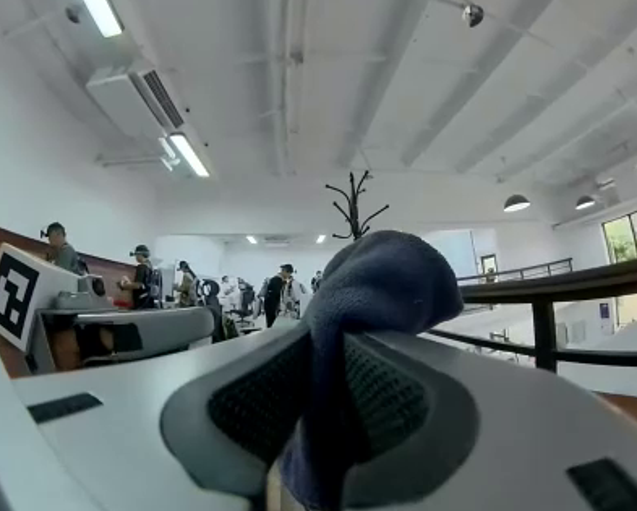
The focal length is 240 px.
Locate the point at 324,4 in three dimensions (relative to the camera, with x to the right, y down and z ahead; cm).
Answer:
(7.2, -296.0, 197.9)

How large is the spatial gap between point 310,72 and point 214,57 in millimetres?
1447

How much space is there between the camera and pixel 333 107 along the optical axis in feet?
12.67

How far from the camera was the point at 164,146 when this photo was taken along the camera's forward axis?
357.9 cm

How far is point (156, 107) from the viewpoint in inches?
107.02

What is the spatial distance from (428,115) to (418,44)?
1.77 metres

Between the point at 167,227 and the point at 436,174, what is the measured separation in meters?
7.19

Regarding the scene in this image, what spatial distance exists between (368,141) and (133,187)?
18.084 feet

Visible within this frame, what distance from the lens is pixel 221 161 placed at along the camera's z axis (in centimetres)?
524.2

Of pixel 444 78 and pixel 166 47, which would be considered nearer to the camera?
pixel 166 47

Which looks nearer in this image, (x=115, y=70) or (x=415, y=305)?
(x=415, y=305)

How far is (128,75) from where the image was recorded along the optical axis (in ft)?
6.76

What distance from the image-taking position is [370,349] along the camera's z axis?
87 millimetres

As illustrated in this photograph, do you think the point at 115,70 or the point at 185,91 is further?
the point at 185,91

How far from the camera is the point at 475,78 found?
3094 millimetres

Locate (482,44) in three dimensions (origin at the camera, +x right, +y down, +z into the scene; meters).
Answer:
(2.560, -3.087, 2.432)

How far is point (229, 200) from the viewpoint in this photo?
5.72m

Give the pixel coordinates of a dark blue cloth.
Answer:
[360,289]
